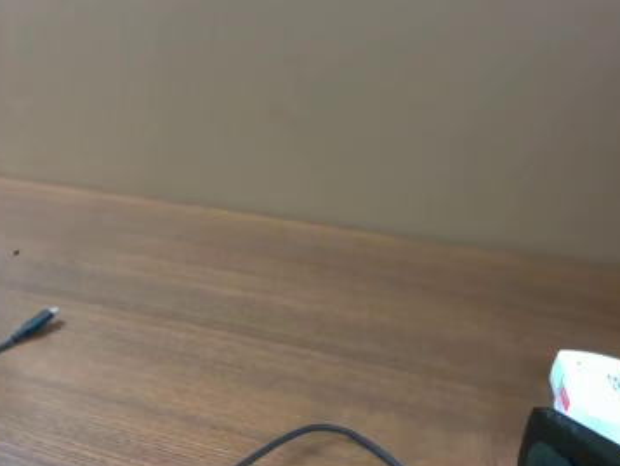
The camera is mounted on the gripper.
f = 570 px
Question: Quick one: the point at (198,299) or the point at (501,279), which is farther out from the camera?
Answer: The point at (501,279) is the farther one.

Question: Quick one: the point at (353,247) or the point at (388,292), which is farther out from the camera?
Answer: The point at (353,247) is the farther one.

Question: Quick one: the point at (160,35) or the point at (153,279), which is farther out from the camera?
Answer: The point at (160,35) is the farther one.

